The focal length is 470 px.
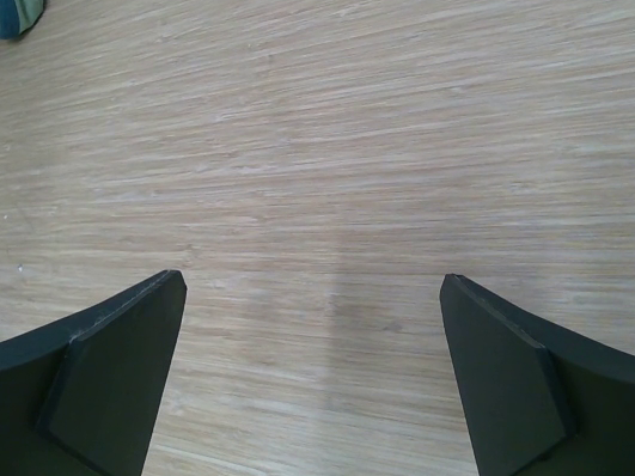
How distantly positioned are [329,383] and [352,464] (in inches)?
1.49

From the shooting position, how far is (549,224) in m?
0.207

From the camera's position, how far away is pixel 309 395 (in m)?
0.236

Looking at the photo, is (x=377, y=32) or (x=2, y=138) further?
(x=2, y=138)

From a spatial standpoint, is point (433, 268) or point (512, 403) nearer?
point (512, 403)

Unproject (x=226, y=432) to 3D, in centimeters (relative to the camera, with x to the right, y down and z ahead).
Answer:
(-4.9, 10.4, 25.1)

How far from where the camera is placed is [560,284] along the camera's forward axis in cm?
19.9

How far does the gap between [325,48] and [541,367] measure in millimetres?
250

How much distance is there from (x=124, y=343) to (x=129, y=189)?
0.251 metres

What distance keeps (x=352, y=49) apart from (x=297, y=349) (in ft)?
0.582

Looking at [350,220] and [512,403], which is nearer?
[512,403]

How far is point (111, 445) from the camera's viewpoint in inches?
4.04

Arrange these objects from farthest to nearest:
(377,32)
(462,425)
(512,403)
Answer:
(377,32) > (462,425) > (512,403)

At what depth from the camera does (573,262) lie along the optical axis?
199 millimetres

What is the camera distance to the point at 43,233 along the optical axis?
14.45 inches

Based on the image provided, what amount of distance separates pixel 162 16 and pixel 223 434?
317mm

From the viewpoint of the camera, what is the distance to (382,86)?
0.263 meters

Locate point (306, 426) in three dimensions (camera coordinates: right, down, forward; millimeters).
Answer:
(-5, 93, 232)

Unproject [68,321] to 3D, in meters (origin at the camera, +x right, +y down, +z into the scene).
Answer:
(-0.054, 0.018, 0.102)

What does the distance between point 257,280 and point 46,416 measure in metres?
0.190

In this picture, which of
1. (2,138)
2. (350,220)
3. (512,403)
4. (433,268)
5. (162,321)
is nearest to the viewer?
(512,403)

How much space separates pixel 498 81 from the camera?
0.767 ft

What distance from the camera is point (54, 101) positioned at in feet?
1.343
